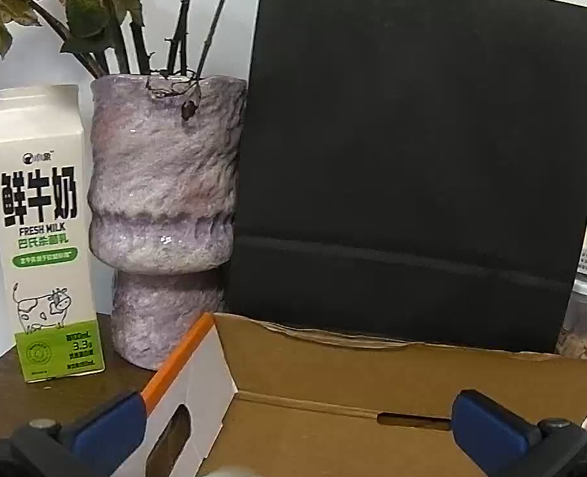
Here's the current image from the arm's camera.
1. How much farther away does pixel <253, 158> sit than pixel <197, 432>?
roughly 5.2 centimetres
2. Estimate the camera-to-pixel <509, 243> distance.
roughly 31.0 centimetres
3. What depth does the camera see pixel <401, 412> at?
roughly 33.9 centimetres
